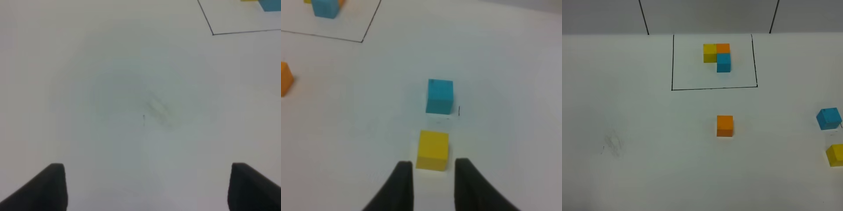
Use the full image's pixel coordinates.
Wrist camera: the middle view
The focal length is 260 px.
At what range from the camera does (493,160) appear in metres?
0.387

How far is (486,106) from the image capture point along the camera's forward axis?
450 millimetres

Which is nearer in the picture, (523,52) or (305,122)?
(305,122)

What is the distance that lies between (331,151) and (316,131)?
4.3cm

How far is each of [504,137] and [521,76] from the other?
149mm

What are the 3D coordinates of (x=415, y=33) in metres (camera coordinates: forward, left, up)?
(0.565, 0.010, 0.157)

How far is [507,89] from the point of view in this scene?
18.76 inches

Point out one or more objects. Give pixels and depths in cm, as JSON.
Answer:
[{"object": "blue cube", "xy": [439, 95], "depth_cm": 41.1}, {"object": "yellow cube", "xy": [432, 148], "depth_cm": 35.7}]

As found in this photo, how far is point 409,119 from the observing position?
0.423m

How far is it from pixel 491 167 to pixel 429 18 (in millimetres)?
370

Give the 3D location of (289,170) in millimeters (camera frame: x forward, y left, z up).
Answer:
(358, 176, -84)

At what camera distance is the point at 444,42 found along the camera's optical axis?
55.0 centimetres

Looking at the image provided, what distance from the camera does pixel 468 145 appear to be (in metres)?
0.401

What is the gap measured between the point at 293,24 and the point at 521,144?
0.503m

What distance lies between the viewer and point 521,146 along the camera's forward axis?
405mm

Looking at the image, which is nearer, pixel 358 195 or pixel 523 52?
pixel 358 195

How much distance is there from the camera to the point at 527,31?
23.31 inches

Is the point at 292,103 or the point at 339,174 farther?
the point at 292,103
